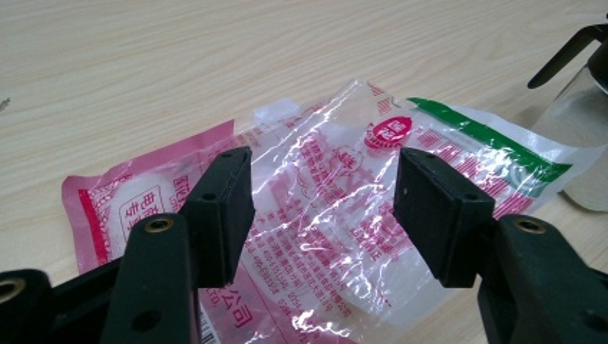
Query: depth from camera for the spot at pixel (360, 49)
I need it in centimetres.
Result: The spot at pixel (360, 49) sits about 30 centimetres away.
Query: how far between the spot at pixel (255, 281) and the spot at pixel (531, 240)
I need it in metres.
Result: The distance is about 0.11 metres.
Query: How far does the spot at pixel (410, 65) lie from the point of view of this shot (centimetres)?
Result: 28 centimetres from the camera.
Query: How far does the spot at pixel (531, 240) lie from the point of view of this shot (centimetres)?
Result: 7 centimetres, roughly.
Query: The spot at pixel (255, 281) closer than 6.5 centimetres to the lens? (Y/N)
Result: N
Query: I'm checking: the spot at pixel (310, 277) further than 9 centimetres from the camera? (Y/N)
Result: Y
